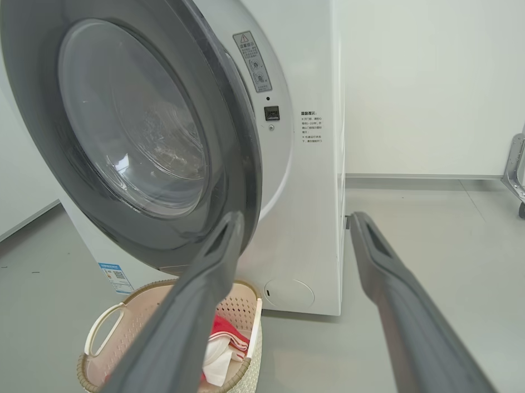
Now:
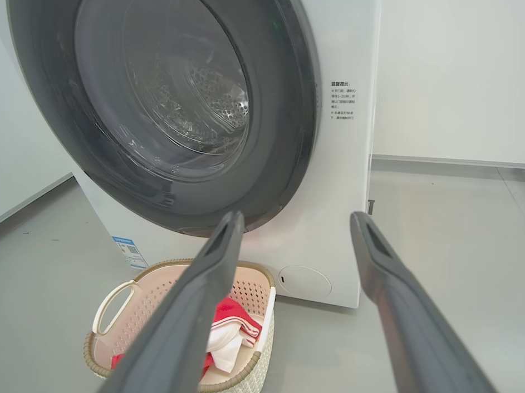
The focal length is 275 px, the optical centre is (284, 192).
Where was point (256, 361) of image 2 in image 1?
[247, 367]
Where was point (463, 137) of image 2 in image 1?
[426, 154]
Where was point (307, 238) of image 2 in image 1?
[289, 251]
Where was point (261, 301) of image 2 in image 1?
[248, 315]
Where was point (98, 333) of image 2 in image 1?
[90, 355]
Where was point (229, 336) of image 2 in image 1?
[219, 350]
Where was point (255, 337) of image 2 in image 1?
[244, 351]
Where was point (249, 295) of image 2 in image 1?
[236, 311]
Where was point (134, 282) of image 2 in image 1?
[123, 304]
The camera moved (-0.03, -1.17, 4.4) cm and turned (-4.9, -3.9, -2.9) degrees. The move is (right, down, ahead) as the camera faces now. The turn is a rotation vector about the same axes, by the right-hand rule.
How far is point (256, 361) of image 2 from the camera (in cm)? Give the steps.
Same point in image 1: (247, 367)
Lens distortion: small
Without the rotation = (247, 367) rotated by (4.9, 3.9, 2.9) degrees = (260, 333)
Shift in y = 333 − 361 = -28 px
Pixels from centre = 333 − 192 = 141 px
Depth = (focal length × move down − pixels from centre × move ahead) ÷ shift = (275 × (-1.17) − 141 × 4.4) ÷ (-28) = (-321.75 − 620.4) ÷ (-28) = -942.15 ÷ (-28) = 33.6 cm
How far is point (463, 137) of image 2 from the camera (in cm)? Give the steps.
Same point in image 1: (426, 154)
Lens distortion: small
Without the rotation = (426, 154) rotated by (4.9, 3.9, 2.9) degrees = (455, 136)
Shift in x = 455 − 463 = -8 px, too small to triangulate
Estimated depth ≈ 84.2 cm
